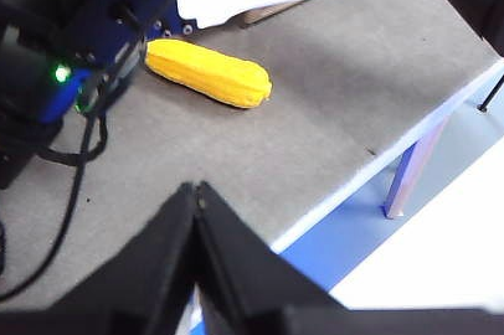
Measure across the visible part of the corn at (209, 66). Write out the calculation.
True span ≈ 4.2 cm
Edges: (202, 92), (214, 51)
Span in pixels = √((214 − 202)² + (92 − 51)²) = 43 px
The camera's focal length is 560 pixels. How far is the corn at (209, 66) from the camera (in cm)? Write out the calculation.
Distance = focal length × true span ÷ span in pixels = 560 × 4.2 ÷ 43 = 54.7 cm
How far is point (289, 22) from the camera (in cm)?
65.3
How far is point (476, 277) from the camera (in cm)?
45.6
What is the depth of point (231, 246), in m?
0.096
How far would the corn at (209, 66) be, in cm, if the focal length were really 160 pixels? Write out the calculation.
Distance = focal length × true span ÷ span in pixels = 160 × 4.2 ÷ 43 = 15.6 cm
